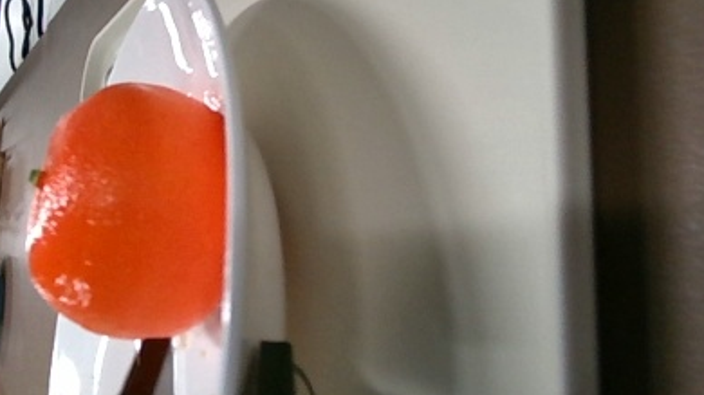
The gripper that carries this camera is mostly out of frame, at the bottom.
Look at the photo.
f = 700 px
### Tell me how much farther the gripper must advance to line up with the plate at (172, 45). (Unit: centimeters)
6.6 cm.

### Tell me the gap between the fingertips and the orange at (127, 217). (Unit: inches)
1.8 in.

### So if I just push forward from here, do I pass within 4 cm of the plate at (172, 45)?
No.

